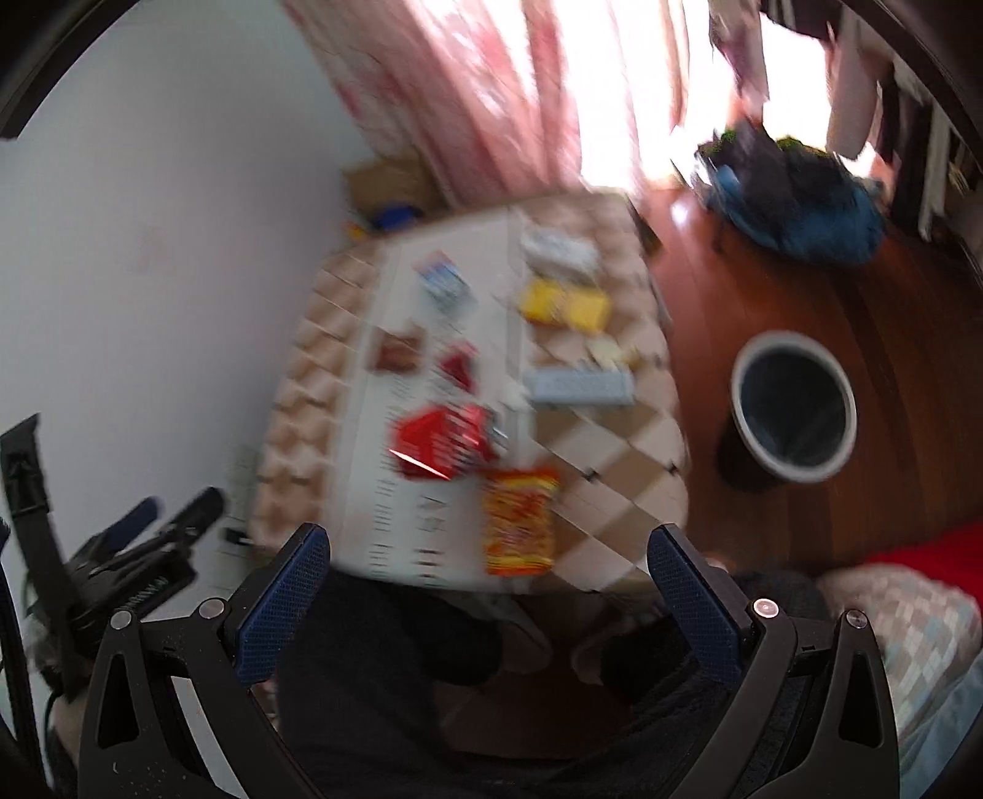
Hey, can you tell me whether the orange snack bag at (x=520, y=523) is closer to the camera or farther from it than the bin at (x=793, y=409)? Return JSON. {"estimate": "closer"}
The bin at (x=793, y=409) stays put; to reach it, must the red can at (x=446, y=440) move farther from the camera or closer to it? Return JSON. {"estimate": "farther"}
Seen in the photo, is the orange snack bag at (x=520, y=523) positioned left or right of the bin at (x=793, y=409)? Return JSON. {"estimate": "left"}
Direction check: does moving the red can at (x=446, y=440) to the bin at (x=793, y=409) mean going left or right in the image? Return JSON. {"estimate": "right"}
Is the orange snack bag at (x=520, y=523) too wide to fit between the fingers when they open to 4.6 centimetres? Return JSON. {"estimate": true}
